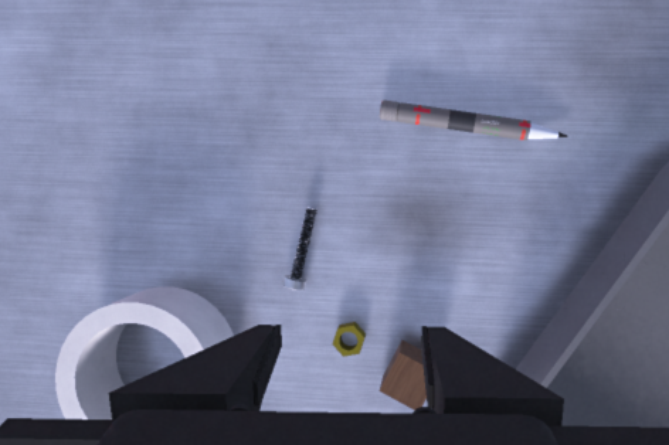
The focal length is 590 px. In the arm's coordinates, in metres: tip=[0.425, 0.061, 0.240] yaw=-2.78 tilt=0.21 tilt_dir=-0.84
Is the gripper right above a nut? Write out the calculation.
Nut: pixel (345, 347)
Going straight down, the gripper lands at: (399, 238)
Error right in the picture ≈ -0.035 m
Error up in the picture ≈ -0.072 m
Picture right, in the arm's axes = (cos(yaw), sin(yaw)) = (cos(-2.78), sin(-2.78)) = (-0.935, -0.354)
Picture up, in the arm's axes = (-sin(yaw), cos(yaw)) = (0.354, -0.935)
Move = error right × picture right + error up × picture up = -0.035 × (-0.935, -0.354) + (-0.072) × (0.354, -0.935) = (0.007, 0.080) m
Goal = tip + move = (0.425, 0.061) + (0.007, 0.080) = (0.432, 0.141) m
Length of the move = √(0.007² + 0.080²) = 0.080 m
Lined up (within 0.02 m)? 0.080 ≥ 0.02, so no
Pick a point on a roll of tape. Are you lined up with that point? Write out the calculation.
Roll of tape: pixel (98, 346)
Going straight down, the gripper lands at: (399, 238)
Error right in the picture ≈ -0.196 m
Error up in the picture ≈ -0.070 m
Picture right, in the arm's axes = (cos(yaw), sin(yaw)) = (cos(-2.78), sin(-2.78)) = (-0.935, -0.354)
Picture up, in the arm's axes = (-sin(yaw), cos(yaw)) = (0.354, -0.935)
Move = error right × picture right + error up × picture up = -0.196 × (-0.935, -0.354) + (-0.070) × (0.354, -0.935) = (0.158, 0.135) m
Goal = tip + move = (0.425, 0.061) + (0.158, 0.135) = (0.583, 0.196) m
Length of the move = √(0.158² + 0.135²) = 0.208 m
Lined up (within 0.02 m)? 0.208 ≥ 0.02, so no
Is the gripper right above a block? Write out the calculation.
Block: pixel (406, 377)
Going straight down, the gripper lands at: (399, 238)
Error right in the picture ≈ 0.007 m
Error up in the picture ≈ -0.084 m
Picture right, in the arm's axes = (cos(yaw), sin(yaw)) = (cos(-2.78), sin(-2.78)) = (-0.935, -0.354)
Picture up, in the arm's axes = (-sin(yaw), cos(yaw)) = (0.354, -0.935)
Move = error right × picture right + error up × picture up = 0.007 × (-0.935, -0.354) + (-0.084) × (0.354, -0.935) = (-0.036, 0.076) m
Goal = tip + move = (0.425, 0.061) + (-0.036, 0.076) = (0.389, 0.137) m
Length of the move = √((-0.036)² + 0.076²) = 0.084 m
Lined up (within 0.02 m)? 0.084 ≥ 0.02, so no
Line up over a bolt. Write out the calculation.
Bolt: pixel (301, 252)
Going straight down, the gripper lands at: (399, 238)
Error right in the picture ≈ -0.063 m
Error up in the picture ≈ -0.009 m
Picture right, in the arm's axes = (cos(yaw), sin(yaw)) = (cos(-2.78), sin(-2.78)) = (-0.935, -0.354)
Picture up, in the arm's axes = (-sin(yaw), cos(yaw)) = (0.354, -0.935)
Move = error right × picture right + error up × picture up = -0.063 × (-0.935, -0.354) + (-0.009) × (0.354, -0.935) = (0.056, 0.031) m
Goal = tip + move = (0.425, 0.061) + (0.056, 0.031) = (0.481, 0.092) m
Length of the move = √(0.056² + 0.031²) = 0.064 m
Lined up before the move (within 0.02 m)? 0.064 ≥ 0.02, so no
